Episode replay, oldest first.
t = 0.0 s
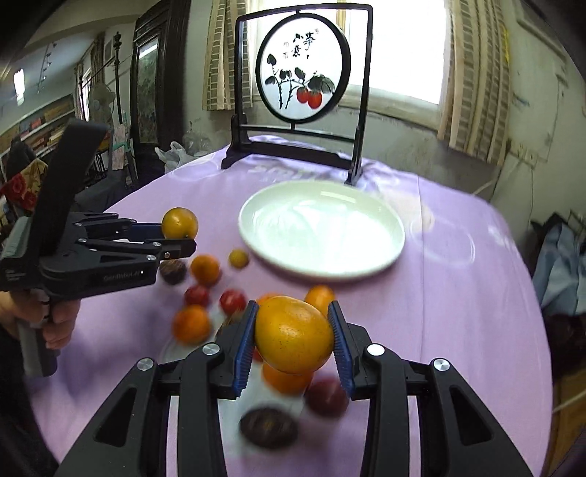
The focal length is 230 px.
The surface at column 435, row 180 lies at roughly 0.936 m from the camera.
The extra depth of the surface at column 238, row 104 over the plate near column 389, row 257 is 0.239 m.
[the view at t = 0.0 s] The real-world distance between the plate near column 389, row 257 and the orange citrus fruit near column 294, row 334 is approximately 0.222 m.
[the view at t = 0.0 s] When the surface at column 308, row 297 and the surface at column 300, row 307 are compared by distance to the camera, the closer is the surface at column 300, row 307.
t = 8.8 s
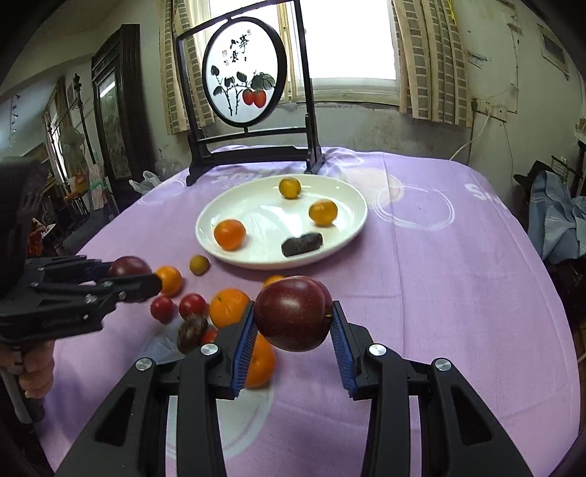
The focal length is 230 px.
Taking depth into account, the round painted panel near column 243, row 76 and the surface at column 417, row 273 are 0.526 m apart.
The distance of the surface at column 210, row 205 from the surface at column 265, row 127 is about 0.927 m.
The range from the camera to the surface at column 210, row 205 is 0.361 m.
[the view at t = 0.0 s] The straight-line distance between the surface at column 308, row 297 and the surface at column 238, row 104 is 0.556 m.
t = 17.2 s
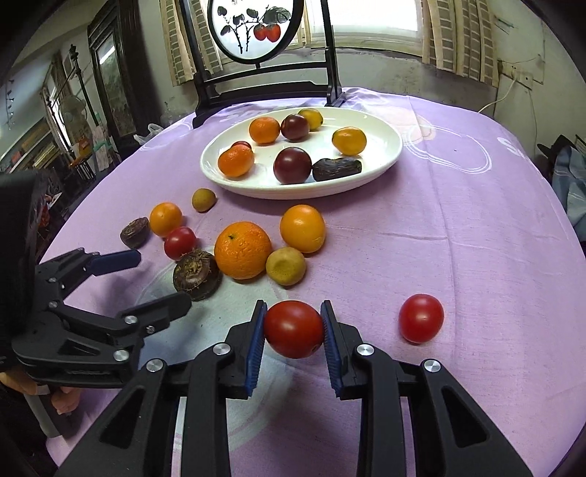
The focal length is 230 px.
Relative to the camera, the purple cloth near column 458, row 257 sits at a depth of 0.154 m.
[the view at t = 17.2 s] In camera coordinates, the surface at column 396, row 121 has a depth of 0.317 m.
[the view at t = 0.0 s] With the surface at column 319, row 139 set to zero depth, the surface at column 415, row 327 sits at -0.867 m.
